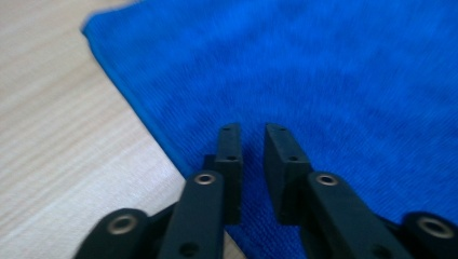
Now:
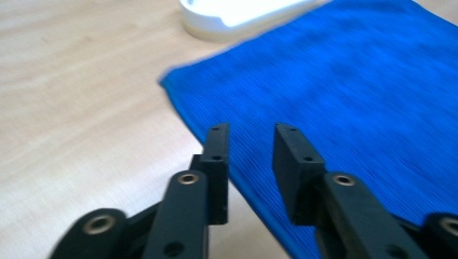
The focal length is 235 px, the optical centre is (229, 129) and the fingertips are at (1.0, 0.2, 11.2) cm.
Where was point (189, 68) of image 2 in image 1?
[116, 14]
